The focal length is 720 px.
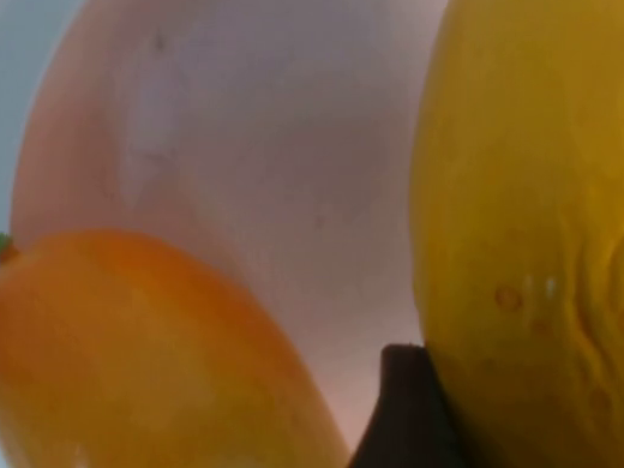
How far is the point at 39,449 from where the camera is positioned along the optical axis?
137 millimetres

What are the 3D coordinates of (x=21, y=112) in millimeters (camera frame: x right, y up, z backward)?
(-70, 29, -179)

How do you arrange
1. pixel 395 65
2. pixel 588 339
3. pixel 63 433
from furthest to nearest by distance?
pixel 395 65 → pixel 63 433 → pixel 588 339

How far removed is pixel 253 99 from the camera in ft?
0.55

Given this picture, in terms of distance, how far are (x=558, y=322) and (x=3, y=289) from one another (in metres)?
0.11

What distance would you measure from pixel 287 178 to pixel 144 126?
0.119ft

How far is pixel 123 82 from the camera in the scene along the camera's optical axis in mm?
173

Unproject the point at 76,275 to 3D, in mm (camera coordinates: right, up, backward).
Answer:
(-47, -8, -146)

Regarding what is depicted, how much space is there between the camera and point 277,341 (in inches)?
6.23

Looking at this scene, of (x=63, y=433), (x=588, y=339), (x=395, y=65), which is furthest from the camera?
(x=395, y=65)

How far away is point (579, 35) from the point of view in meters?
0.08

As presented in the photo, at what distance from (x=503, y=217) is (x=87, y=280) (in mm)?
92

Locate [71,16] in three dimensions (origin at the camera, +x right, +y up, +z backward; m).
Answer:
(-0.055, 0.050, -0.171)

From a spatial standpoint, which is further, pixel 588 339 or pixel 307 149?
pixel 307 149

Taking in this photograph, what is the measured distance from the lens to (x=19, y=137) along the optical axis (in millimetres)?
180

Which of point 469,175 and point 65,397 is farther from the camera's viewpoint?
point 65,397

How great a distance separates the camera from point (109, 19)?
16.9cm

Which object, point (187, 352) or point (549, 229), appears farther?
point (187, 352)

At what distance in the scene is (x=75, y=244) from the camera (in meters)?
0.15

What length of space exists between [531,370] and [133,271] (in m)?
0.09

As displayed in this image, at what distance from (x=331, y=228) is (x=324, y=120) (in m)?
0.03

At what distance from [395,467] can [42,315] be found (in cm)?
8.8

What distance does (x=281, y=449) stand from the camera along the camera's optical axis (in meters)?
0.14
